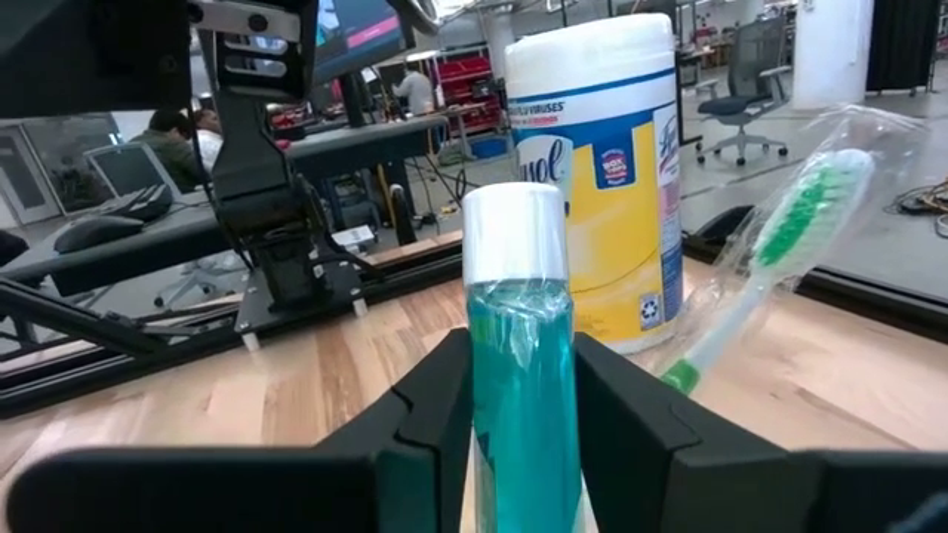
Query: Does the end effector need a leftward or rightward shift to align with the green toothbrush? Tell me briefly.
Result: The green toothbrush? right.
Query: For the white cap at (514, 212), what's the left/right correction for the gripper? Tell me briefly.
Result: 0.2 centimetres left, approximately.
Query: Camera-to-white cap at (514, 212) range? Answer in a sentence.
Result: The camera is 9.8 centimetres from the white cap at (514, 212).
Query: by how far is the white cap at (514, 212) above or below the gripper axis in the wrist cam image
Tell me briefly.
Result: A correction of 3.2 centimetres up.
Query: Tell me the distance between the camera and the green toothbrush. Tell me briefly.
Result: Close to 9.6 centimetres.
